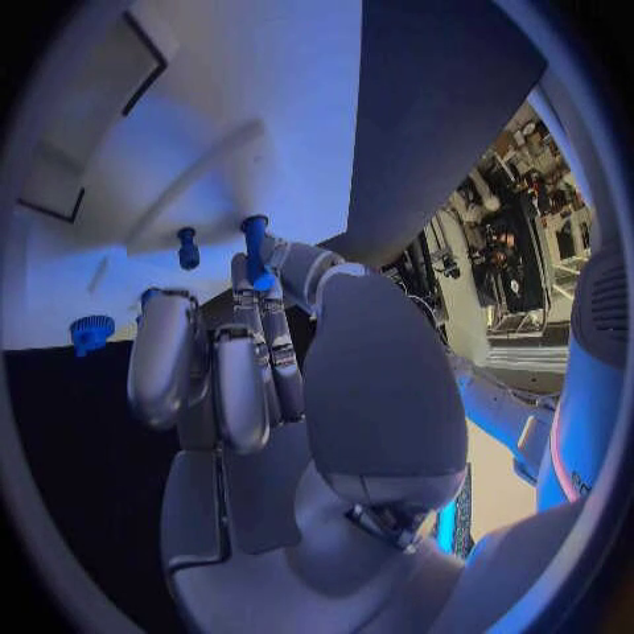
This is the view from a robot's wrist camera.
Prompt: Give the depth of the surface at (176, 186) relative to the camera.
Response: 0.068 m.

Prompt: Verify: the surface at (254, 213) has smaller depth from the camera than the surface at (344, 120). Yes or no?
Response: No.

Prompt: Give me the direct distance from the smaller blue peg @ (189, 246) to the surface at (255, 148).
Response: 0.062 m.

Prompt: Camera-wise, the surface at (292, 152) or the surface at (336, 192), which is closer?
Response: The surface at (292, 152).

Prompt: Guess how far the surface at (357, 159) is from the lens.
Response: 0.110 m.

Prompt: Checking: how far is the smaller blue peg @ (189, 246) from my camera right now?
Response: 0.093 m.

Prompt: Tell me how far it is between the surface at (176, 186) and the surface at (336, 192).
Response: 0.121 m.

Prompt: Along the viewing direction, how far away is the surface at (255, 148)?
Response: 0.074 m.

